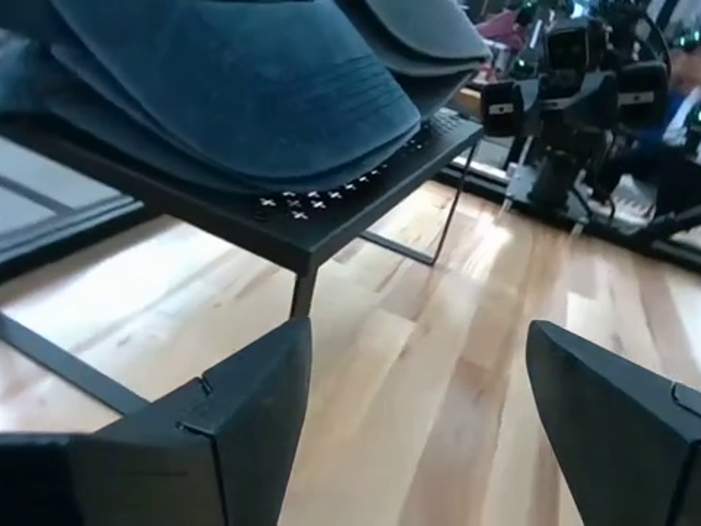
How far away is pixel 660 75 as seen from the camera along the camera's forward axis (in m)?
0.451

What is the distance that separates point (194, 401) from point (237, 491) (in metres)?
0.014

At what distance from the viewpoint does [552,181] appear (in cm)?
68.8

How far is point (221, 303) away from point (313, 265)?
221mm

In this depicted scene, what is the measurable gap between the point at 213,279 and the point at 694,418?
1.284ft

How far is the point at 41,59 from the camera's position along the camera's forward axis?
20.6 cm

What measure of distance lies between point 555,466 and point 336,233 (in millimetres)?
231

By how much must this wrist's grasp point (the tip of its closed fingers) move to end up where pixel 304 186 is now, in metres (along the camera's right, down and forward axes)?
(-0.036, -0.053, 0.098)

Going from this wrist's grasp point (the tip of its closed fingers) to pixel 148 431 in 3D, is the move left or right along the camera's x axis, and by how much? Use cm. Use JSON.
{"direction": "left", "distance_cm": 4.2}

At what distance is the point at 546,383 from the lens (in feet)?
0.302

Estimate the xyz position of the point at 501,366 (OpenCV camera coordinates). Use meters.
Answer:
(0.127, 0.086, 0.387)

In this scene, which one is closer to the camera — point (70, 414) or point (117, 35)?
point (117, 35)

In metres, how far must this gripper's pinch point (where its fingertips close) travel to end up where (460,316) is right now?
0.345

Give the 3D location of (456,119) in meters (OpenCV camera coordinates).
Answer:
(0.097, -0.131, 0.427)

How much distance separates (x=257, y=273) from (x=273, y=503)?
1.184 ft

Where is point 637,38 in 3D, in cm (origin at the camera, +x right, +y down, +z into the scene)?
(31.7, -24.8, 50.1)

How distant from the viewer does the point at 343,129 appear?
0.216 metres

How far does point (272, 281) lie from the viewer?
430 mm

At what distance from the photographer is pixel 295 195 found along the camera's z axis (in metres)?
0.220

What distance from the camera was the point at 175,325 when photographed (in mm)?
358

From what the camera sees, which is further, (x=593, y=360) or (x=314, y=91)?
(x=314, y=91)

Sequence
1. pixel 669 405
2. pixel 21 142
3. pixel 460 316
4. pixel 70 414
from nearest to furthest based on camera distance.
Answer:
pixel 669 405
pixel 21 142
pixel 70 414
pixel 460 316

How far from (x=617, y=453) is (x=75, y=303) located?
0.377 meters

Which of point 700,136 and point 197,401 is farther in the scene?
point 700,136

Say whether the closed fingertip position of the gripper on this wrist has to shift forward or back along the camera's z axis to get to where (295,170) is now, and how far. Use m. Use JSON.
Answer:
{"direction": "forward", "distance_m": 0.094}

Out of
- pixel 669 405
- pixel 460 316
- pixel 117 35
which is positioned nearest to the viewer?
pixel 669 405

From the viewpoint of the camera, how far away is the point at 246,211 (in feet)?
0.648
